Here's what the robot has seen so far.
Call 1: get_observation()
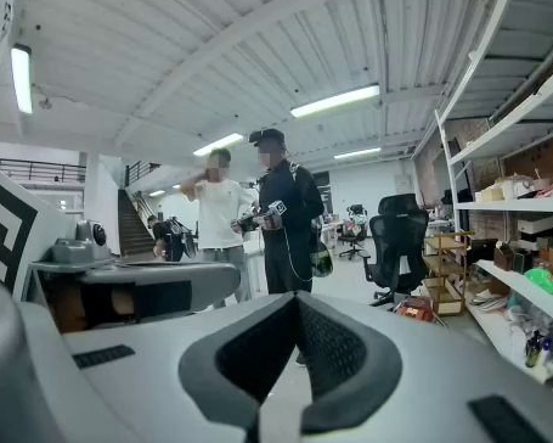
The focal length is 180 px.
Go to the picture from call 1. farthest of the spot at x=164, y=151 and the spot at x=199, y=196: the spot at x=164, y=151
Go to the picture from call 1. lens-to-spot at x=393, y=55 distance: 142 centimeters
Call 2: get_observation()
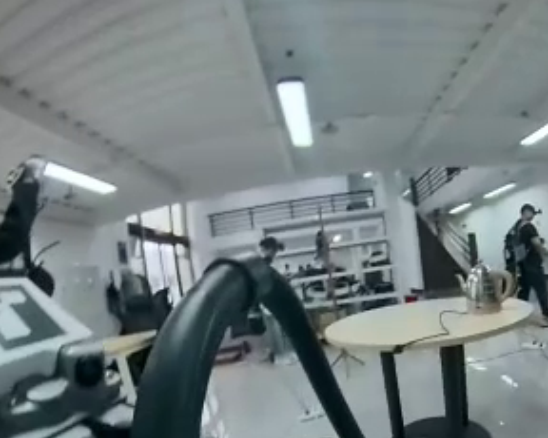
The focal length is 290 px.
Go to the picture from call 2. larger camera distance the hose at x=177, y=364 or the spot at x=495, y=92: the spot at x=495, y=92
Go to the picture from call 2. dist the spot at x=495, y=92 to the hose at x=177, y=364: 387 centimeters
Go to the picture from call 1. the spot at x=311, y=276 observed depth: 120 centimeters
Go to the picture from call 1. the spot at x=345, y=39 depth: 132 centimeters
